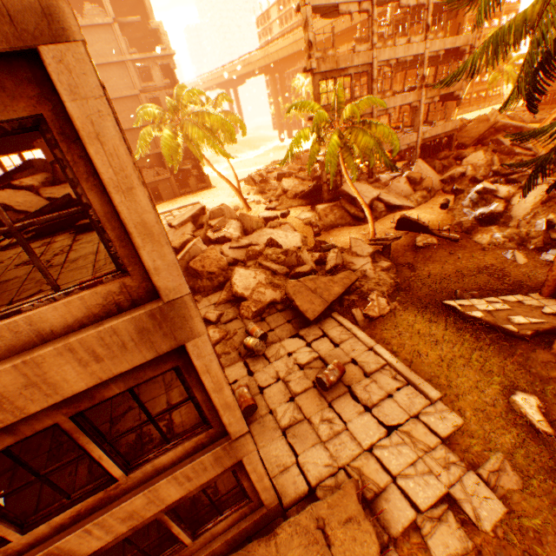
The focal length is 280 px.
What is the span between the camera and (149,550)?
20.2 ft

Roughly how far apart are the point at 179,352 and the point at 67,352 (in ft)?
4.00

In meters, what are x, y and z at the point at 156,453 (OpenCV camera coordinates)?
(-1.91, 2.77, 4.38)

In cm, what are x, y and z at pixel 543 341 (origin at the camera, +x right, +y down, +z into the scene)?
(938, 226, 982)

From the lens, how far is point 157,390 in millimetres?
6043

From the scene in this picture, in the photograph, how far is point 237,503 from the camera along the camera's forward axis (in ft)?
20.1

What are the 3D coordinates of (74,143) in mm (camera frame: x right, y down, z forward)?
(-1750, -1153, 2389)

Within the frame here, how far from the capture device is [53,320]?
2879 mm

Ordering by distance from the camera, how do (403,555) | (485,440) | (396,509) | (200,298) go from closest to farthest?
1. (403,555)
2. (396,509)
3. (485,440)
4. (200,298)

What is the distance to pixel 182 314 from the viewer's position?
3.38m

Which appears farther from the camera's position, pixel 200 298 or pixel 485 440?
pixel 200 298

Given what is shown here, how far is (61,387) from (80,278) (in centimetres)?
189

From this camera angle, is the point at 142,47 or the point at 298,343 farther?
the point at 142,47

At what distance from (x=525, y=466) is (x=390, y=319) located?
18.7 ft

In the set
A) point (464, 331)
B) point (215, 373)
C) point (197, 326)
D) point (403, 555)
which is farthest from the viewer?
point (464, 331)

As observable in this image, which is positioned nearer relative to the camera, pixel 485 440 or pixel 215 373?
pixel 215 373

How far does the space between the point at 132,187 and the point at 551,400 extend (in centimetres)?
1212

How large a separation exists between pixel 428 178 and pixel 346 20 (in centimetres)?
3671

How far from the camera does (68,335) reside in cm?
298

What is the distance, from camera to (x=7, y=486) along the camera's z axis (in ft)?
15.9

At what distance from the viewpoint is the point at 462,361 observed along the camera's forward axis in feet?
30.4

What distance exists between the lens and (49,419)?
3.30 m

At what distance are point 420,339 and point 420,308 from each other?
2.35 metres
